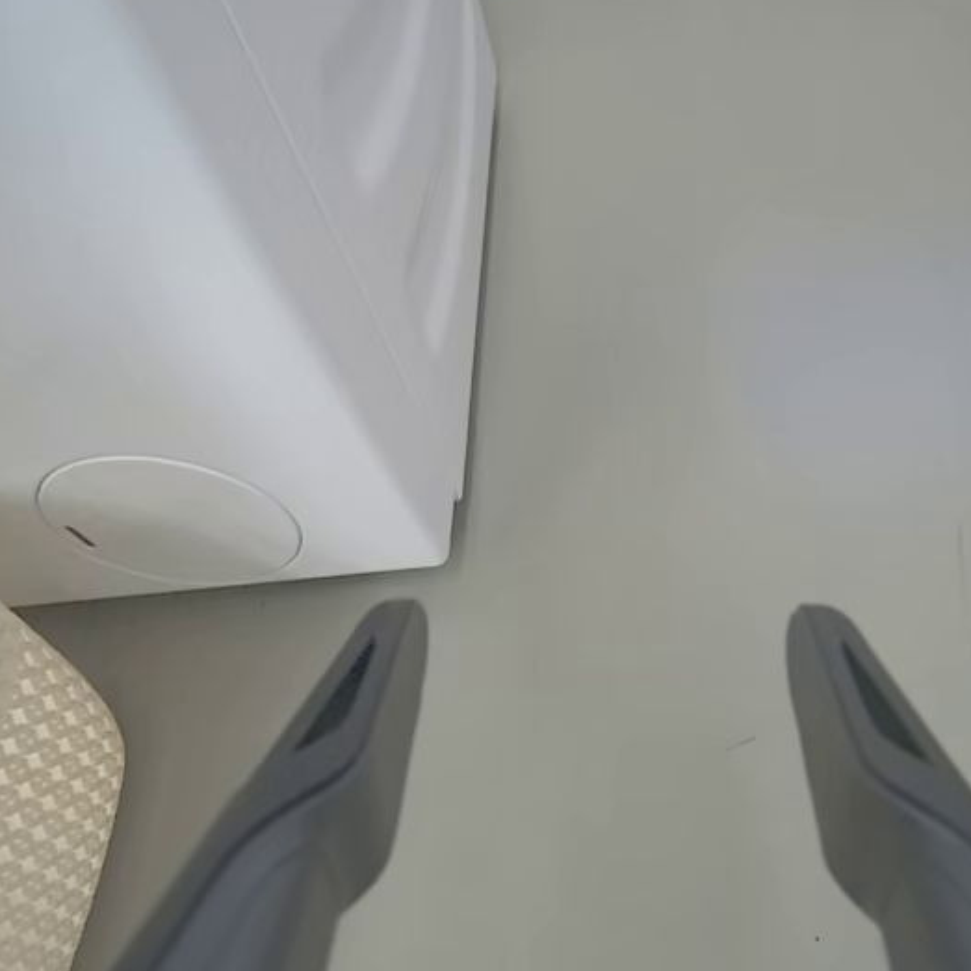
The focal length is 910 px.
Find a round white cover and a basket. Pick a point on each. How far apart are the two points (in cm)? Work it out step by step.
Round white cover: at (169, 518), depth ~ 39.1 cm
Basket: at (2, 702), depth ~ 33.0 cm
Offset across the image ~ 7.4 cm
Depth offset = 39.1 - 33.0 = 6.1 cm
Distance = sqrt(offset across the image**2 + depth offset**2) = sqrt(7.4**2 + 6.1**2) = 9.6 cm
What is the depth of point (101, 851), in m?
0.390
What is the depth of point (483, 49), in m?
0.610
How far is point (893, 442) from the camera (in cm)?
43.8
